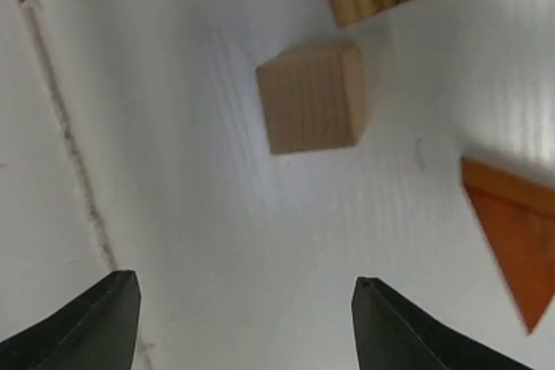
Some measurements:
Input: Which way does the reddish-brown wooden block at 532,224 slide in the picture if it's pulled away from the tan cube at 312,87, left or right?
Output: Right
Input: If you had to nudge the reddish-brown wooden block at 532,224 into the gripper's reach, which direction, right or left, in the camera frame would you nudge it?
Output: Left
